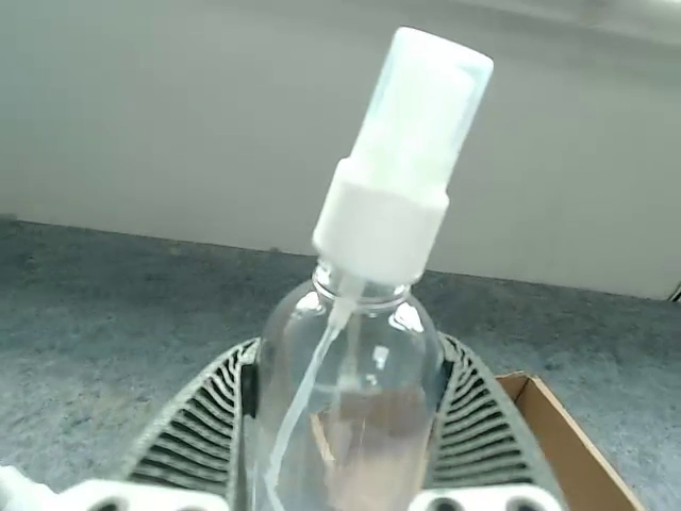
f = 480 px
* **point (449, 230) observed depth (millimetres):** 463
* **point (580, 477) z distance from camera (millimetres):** 277
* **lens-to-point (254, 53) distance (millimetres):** 372
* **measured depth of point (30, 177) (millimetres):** 422
